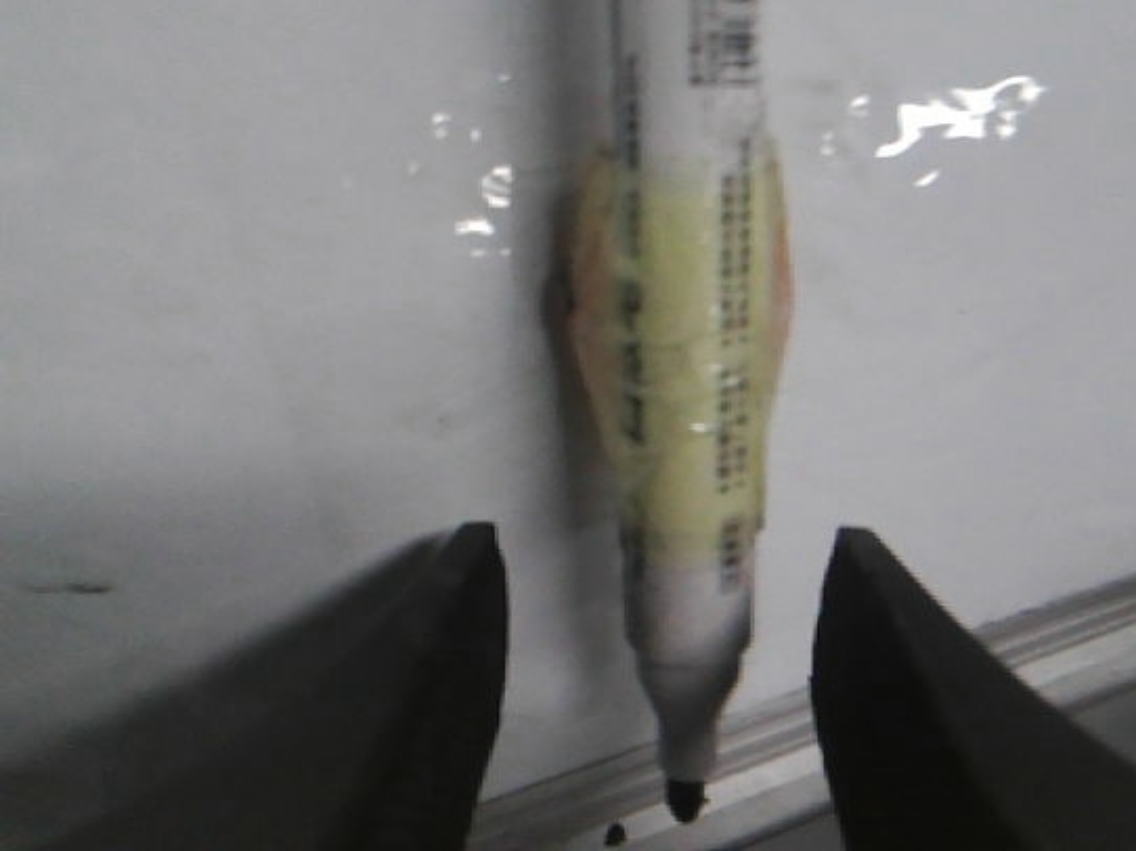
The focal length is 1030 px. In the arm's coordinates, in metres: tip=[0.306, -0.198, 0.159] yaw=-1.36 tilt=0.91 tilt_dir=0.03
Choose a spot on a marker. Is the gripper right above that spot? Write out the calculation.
Marker: pixel (682, 390)
Where the gripper would land: (633, 633)
Error right in the image ≈ 0.000 m
Error up in the image ≈ 0.024 m
Image right, in the arm's axes = (cos(yaw), sin(yaw)) = (cos(-1.36), sin(-1.36)) = (0.209, -0.978)
Image up, in the arm's axes = (-sin(yaw), cos(yaw)) = (0.978, 0.209)
Move = error right * image right + error up * image up = 0.000 * (0.209, -0.978) + 0.024 * (0.978, 0.209) = (0.023, 0.005) m
Target = tip + move = (0.306, -0.198) + (0.023, 0.005) = (0.329, -0.193) m
Distance to move = sqrt(0.023^2 + 0.005^2) = 0.024 m
Lined up (within 0.02 m)? 0.024 >= 0.02, so no
